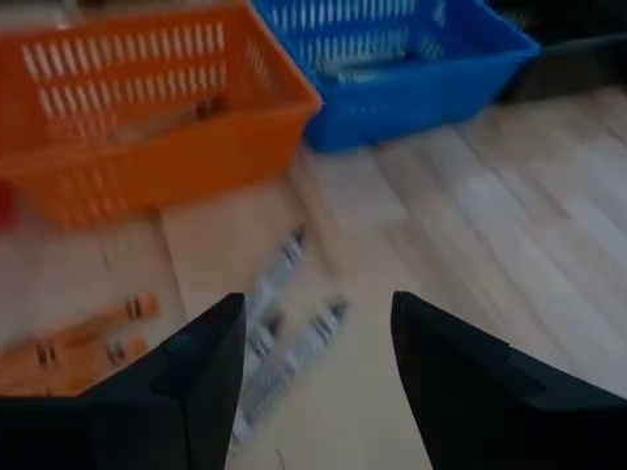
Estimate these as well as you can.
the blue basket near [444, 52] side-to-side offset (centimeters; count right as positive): 11
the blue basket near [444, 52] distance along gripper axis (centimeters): 25
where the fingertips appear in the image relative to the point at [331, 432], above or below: above
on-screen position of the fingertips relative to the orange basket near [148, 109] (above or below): below
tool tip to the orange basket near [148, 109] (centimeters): 22
